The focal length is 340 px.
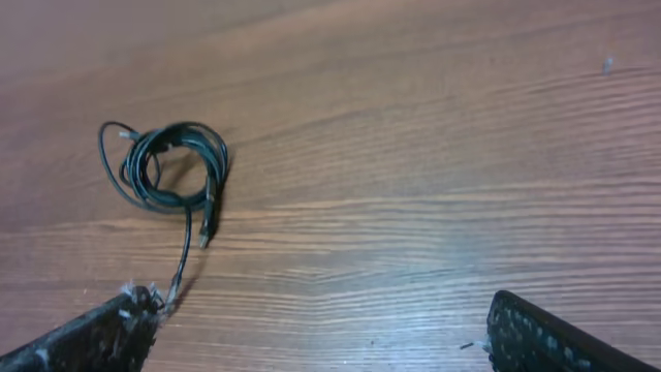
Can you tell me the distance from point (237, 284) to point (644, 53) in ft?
1.49

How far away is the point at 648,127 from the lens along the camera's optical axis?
0.29 m

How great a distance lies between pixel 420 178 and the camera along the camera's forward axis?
0.32 meters

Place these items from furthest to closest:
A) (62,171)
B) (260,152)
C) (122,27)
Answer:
(122,27), (62,171), (260,152)

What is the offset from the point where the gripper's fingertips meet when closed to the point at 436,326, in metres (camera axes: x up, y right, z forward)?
(-0.070, 0.081, 0.153)

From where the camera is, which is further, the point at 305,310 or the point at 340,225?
the point at 340,225

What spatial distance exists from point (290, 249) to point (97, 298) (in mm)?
212

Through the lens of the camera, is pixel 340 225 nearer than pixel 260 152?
Yes

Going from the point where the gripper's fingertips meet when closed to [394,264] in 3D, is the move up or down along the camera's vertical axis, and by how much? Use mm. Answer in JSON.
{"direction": "down", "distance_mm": 32}

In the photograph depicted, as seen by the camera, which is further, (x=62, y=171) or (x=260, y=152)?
(x=62, y=171)

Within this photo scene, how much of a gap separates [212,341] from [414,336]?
6.68 inches

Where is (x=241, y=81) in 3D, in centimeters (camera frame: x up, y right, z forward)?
(14.9, -12.5, 48.3)

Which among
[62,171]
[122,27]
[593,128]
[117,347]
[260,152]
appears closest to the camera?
[117,347]

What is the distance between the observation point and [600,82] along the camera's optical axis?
12.76 inches

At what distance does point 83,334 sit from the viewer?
67 mm

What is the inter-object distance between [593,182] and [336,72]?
0.30 metres

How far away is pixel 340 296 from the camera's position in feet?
0.91

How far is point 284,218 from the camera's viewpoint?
335 mm

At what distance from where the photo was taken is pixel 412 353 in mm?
242

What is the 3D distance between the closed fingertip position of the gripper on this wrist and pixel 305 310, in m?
0.20

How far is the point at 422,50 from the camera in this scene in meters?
0.42

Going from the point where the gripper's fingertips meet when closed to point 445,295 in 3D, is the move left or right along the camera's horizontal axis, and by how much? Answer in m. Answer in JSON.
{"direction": "right", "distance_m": 0.091}

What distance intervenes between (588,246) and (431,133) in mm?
163

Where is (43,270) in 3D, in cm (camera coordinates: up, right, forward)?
(-9.9, -32.8, 38.3)

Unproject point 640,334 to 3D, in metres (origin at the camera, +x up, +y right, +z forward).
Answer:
(-0.097, 0.202, 0.215)

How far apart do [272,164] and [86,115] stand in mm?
388

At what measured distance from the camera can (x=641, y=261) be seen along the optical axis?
0.23m
